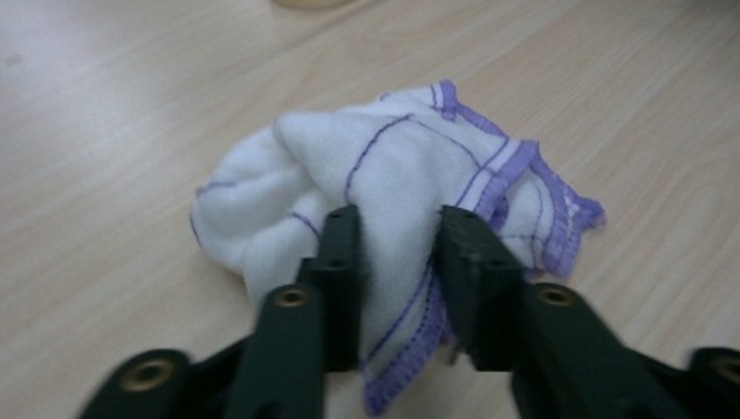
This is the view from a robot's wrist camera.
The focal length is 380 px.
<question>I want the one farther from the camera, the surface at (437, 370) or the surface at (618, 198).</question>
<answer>Given the surface at (437, 370) and the surface at (618, 198), the farther one from the lens is the surface at (618, 198).</answer>
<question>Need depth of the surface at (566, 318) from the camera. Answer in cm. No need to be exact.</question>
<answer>In this image, the depth of the surface at (566, 318) is roughly 6 centimeters.</answer>
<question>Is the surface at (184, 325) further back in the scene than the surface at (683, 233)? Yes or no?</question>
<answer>No.</answer>
